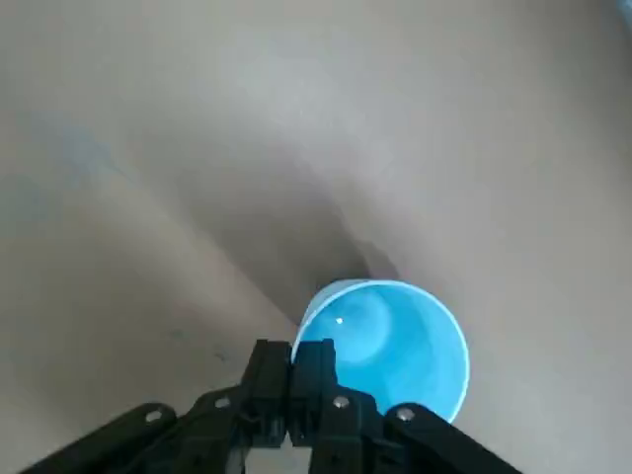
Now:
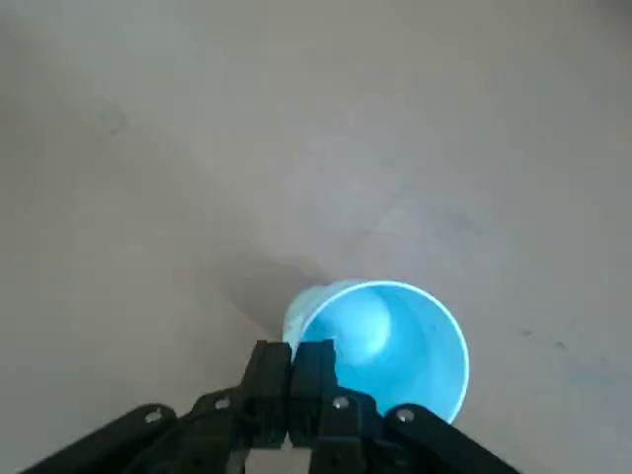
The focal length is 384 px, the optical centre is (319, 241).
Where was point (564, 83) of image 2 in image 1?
out of view
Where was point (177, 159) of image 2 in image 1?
out of view
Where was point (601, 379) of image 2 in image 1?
hidden
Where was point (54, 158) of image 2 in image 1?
out of view
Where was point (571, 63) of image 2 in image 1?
out of view
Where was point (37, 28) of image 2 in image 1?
out of view
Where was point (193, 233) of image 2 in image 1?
out of view
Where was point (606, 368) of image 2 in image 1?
hidden
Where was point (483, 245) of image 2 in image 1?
[124, 201]
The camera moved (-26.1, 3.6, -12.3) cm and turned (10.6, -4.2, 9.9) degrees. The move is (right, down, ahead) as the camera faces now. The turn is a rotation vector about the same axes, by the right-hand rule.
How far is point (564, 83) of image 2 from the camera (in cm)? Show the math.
Same point in image 1: out of view, so can't triangulate
Depth ≈ 36.5 cm
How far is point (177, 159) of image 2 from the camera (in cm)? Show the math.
Same point in image 1: out of view, so can't triangulate
Depth ≈ 38.6 cm
